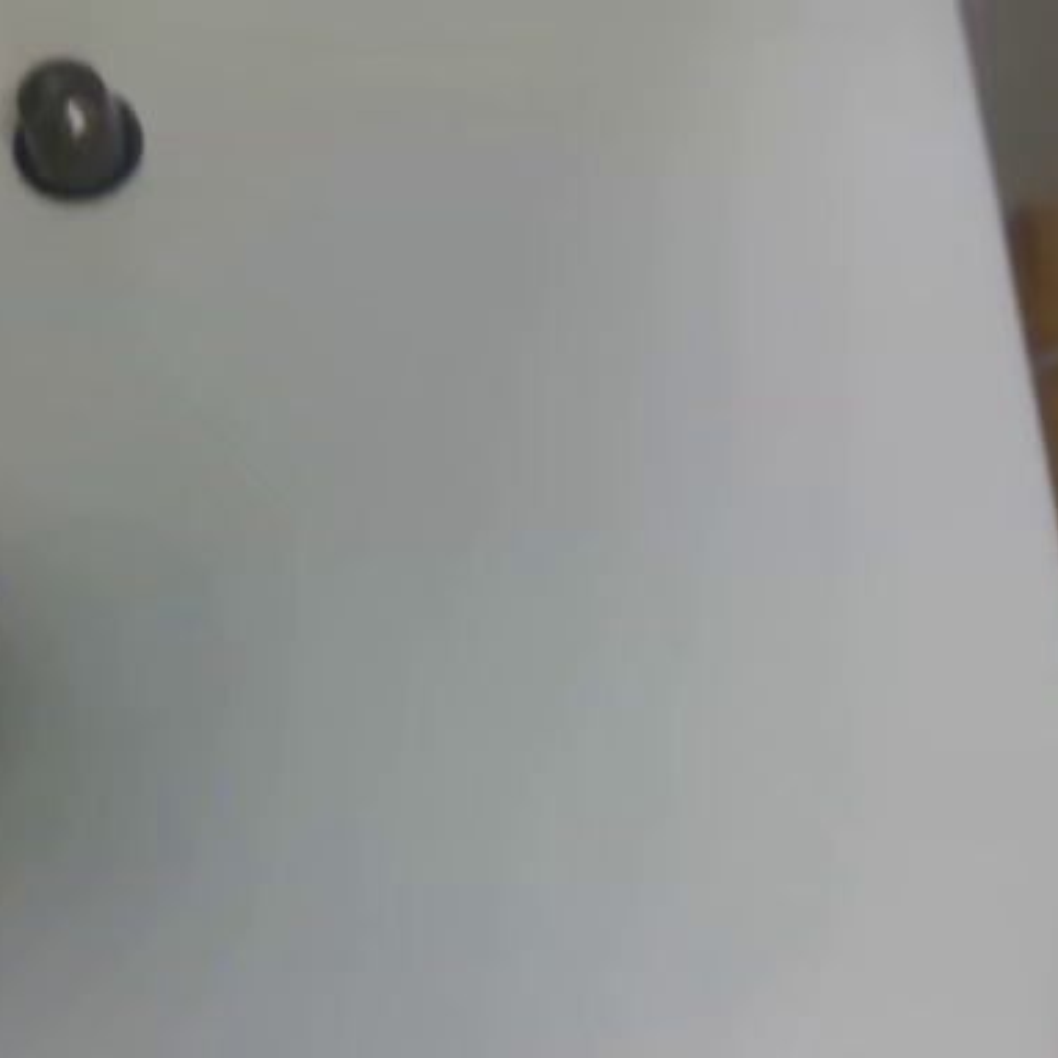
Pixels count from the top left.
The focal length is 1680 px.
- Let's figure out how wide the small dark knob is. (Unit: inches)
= 1.5
